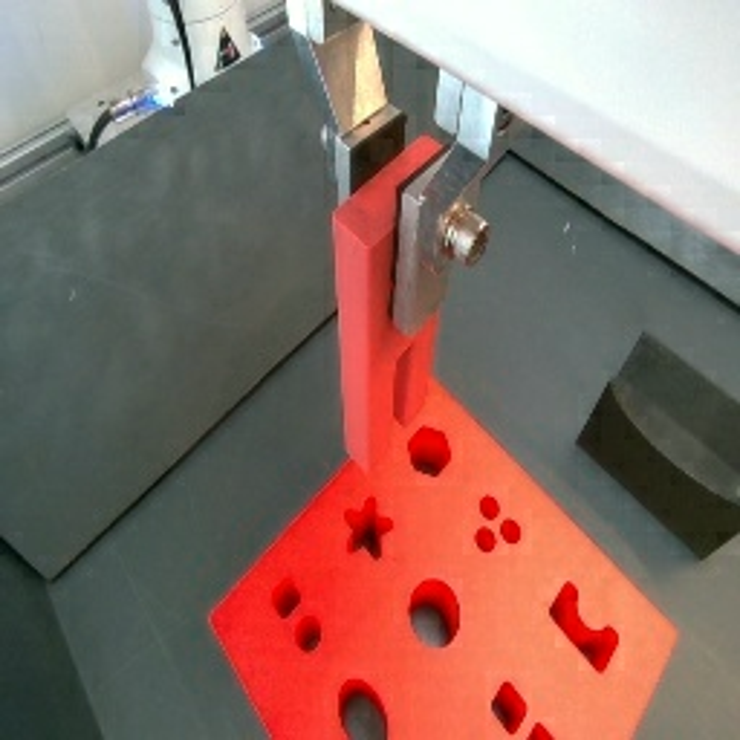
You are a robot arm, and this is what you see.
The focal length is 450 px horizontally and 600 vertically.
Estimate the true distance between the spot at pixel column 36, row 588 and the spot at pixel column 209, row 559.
13.8 cm
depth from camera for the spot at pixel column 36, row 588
36.7 cm
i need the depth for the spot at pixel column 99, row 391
38.0 cm
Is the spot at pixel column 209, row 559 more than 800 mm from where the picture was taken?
no
